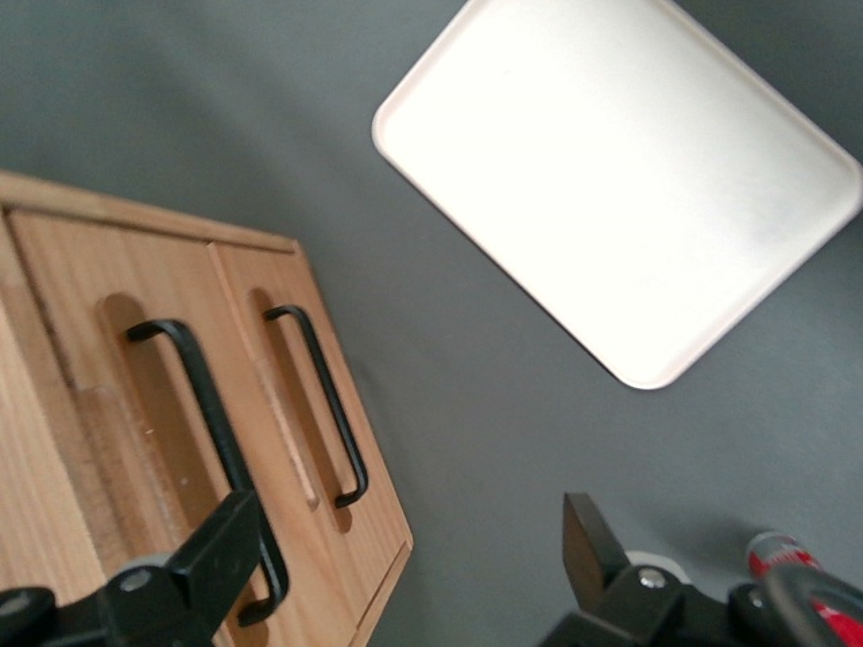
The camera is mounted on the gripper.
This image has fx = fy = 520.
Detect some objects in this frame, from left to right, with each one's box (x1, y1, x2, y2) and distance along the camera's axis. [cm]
- wooden cabinet: [0, 174, 413, 646]; 24.4 cm
- white tray: [374, 0, 863, 388]; 47.9 cm
- red can: [747, 531, 863, 647]; 46.9 cm

